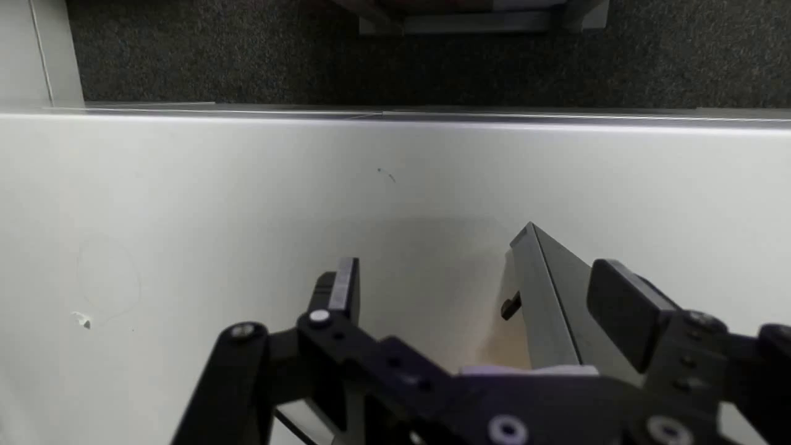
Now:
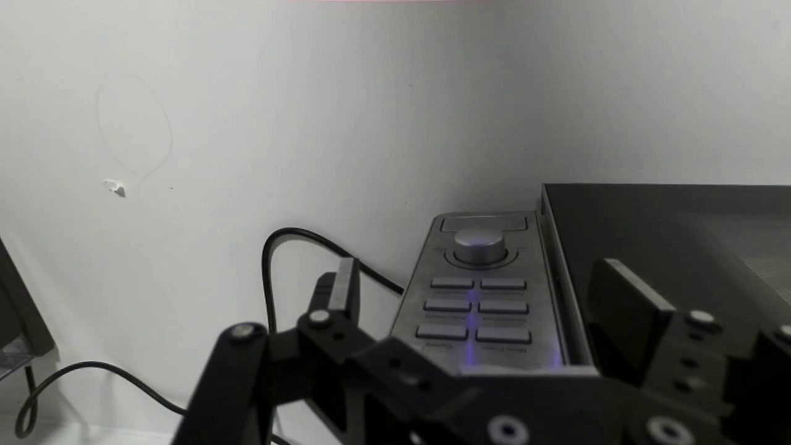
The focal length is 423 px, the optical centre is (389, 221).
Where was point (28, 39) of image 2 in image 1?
[28, 196]
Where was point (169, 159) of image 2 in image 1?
[135, 308]
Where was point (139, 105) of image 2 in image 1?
[117, 264]
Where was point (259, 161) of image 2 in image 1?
[213, 325]
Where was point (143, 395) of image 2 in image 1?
out of view
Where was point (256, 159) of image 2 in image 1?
[210, 323]
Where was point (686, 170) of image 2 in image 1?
hidden
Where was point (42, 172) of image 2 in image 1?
[17, 294]
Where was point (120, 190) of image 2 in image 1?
[86, 323]
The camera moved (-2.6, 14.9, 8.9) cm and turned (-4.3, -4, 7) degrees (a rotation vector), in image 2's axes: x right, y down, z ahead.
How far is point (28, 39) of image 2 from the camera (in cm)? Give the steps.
Match in image 1: (28, 196)
Lens distortion: small
With the camera's turn undone = (28, 196) rotated by (4.3, 4, -7) degrees = (73, 207)
Shift in y = 207 - 39 = 168 px
Pixels from centre = 207 - 221 = -14 px
Depth = (focal length * move down - pixels from centre * move ahead) / shift = (423 * 14.9 - (-14) * 8.9) / 168 = (6302.7 - (-124.6)) / 168 = 6427.3 / 168 = 38.3 cm
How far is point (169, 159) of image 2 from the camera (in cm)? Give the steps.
Match in image 1: (135, 308)
Lens distortion: small
With the camera's turn undone = (135, 308) rotated by (4.3, 4, -7) degrees = (187, 300)
Shift in y = 300 - 159 = 141 px
Pixels from centre = 300 - 221 = 79 px
Depth = (focal length * move down - pixels from centre * move ahead) / shift = (423 * 14.9 - 79 * 8.9) / 141 = (6302.7 - 703.1) / 141 = 5599.6 / 141 = 39.7 cm
